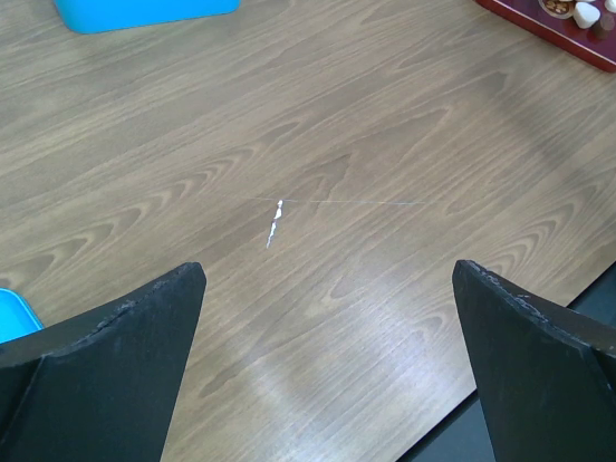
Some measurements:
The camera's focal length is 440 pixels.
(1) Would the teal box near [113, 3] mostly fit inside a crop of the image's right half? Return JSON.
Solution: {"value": "no"}
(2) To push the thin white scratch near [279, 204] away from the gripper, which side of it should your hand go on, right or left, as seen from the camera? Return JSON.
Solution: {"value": "right"}
